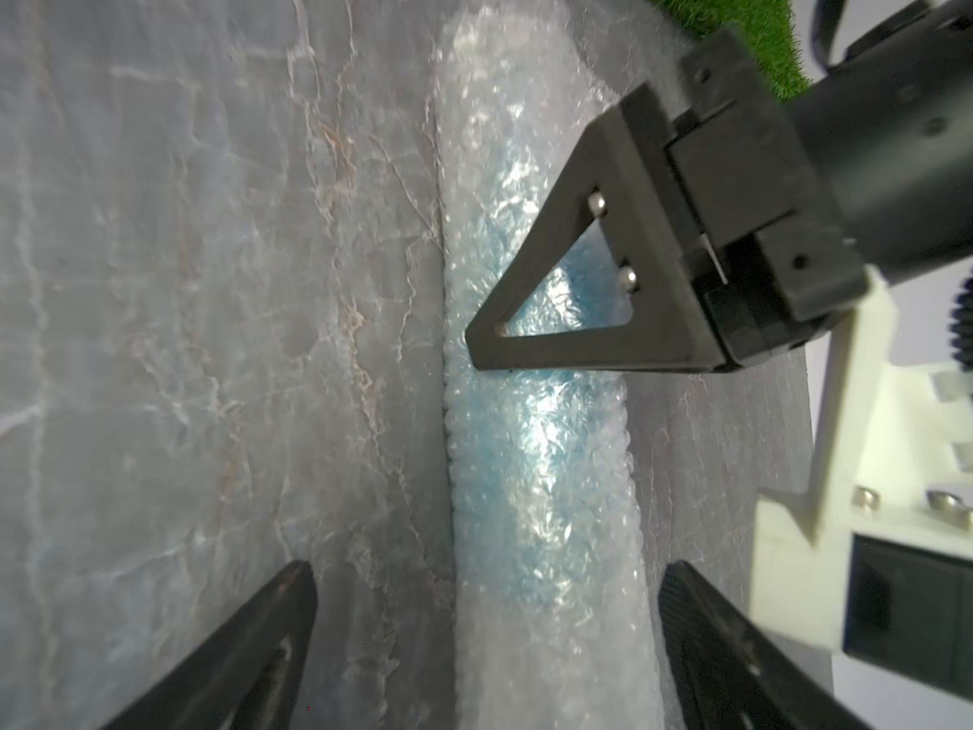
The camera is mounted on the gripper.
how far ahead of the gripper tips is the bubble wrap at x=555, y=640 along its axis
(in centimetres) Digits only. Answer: 2.2
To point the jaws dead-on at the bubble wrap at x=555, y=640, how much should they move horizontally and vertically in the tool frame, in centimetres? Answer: 2.5 right, 5.5 down
